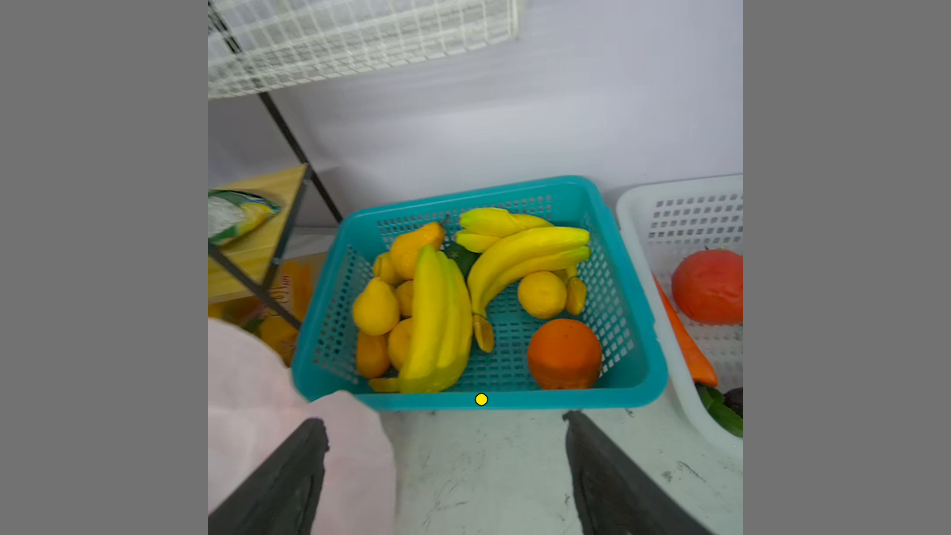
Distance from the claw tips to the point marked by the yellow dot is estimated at 7 inches.
